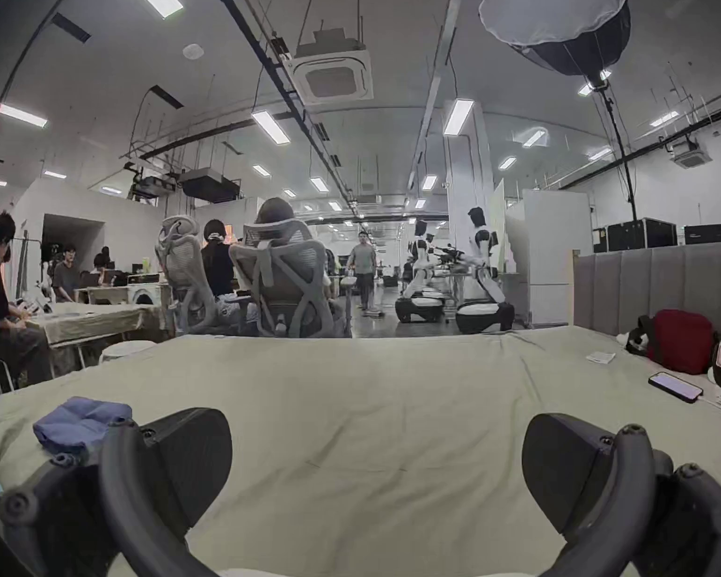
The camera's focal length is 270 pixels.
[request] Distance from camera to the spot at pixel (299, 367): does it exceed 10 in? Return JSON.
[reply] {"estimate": true}
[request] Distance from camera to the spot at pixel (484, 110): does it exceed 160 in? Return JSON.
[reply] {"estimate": true}
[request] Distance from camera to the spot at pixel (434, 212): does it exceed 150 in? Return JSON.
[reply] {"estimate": true}
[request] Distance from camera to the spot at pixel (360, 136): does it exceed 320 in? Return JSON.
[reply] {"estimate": false}
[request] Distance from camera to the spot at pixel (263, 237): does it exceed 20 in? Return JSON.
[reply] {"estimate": true}
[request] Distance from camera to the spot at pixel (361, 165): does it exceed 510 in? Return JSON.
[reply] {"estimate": false}
